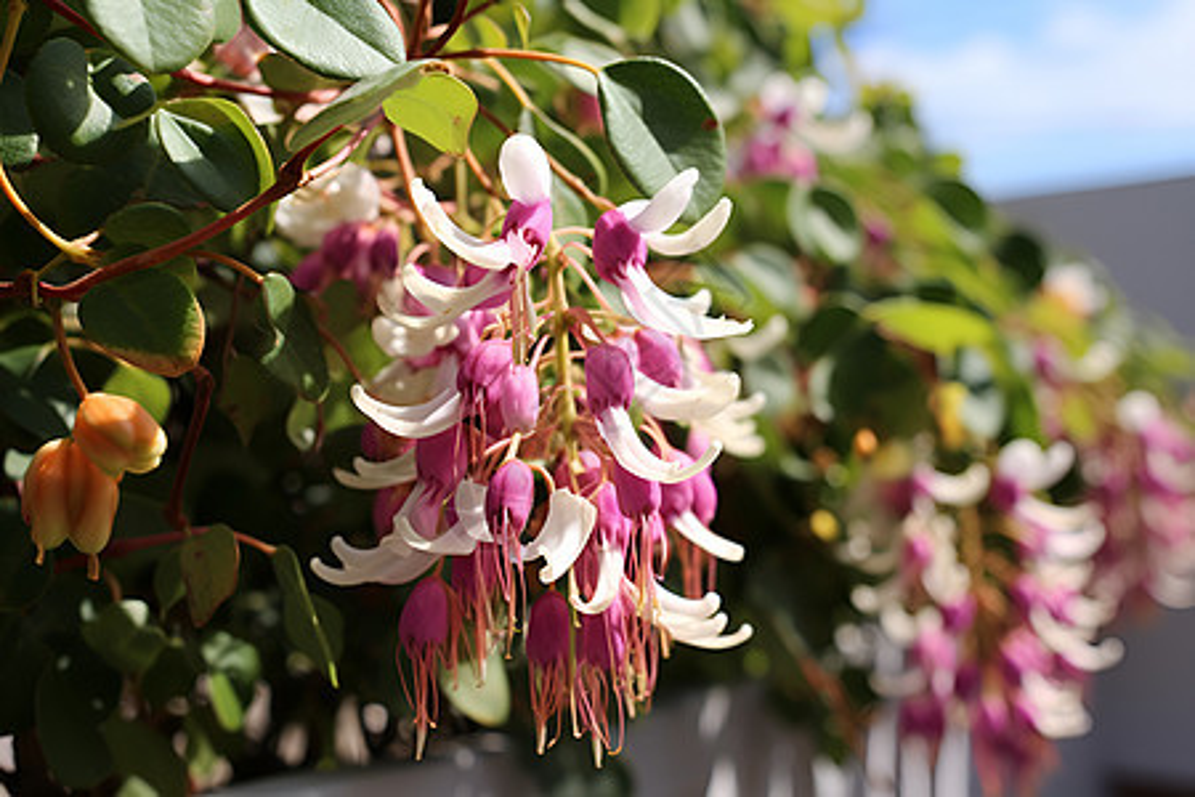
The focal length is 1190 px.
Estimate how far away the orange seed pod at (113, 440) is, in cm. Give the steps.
Opposite edges: (72, 435), (166, 435)
Physical span ≈ 2.2 cm
Span in pixels = 166 − 72 = 94 px
Distance from the camera = focal length × physical span / span in pixels = 1190 × 2.2 / 94 = 27.9 cm
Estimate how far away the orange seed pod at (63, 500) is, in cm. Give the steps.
Opposite edges: (48, 442), (96, 578)
Physical span ≈ 3.4 cm
Span in pixels = √((96 − 48)² + (578 − 442)²) = 144 px
Distance from the camera = focal length × physical span / span in pixels = 1190 × 3.4 / 144 = 28.1 cm
